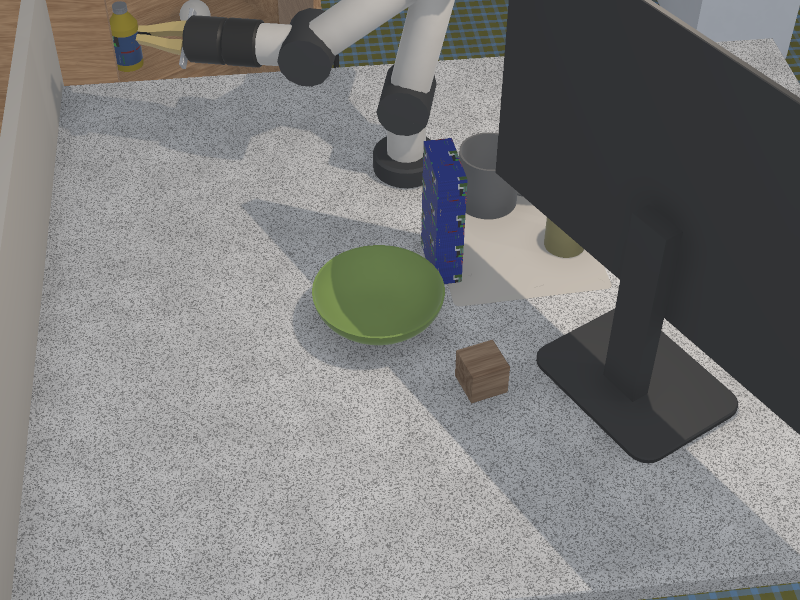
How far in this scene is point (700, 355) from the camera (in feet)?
5.41

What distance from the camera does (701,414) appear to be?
5.133 ft

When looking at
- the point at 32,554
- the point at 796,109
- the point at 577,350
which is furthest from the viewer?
the point at 577,350

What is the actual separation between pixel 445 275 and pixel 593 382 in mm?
259

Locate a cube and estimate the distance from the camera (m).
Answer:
[482, 371], 1.558 m

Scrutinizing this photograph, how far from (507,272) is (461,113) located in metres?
0.37

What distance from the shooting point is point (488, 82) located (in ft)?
6.80

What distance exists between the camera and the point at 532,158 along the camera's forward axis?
1595 millimetres

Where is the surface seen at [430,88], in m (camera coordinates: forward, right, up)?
(1.808, 0.043, 0.300)

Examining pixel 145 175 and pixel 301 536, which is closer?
pixel 301 536

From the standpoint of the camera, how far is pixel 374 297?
1.71 meters

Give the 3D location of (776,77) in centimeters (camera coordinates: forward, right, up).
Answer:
(208.8, 61.6, 36.4)

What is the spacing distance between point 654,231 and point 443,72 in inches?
30.80

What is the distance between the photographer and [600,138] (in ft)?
4.78

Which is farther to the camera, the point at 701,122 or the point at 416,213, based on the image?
the point at 416,213

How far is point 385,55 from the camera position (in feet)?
11.84

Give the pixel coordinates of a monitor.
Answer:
(659,211)

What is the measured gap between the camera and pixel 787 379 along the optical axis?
135.2cm

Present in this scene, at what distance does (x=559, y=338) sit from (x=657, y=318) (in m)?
0.20
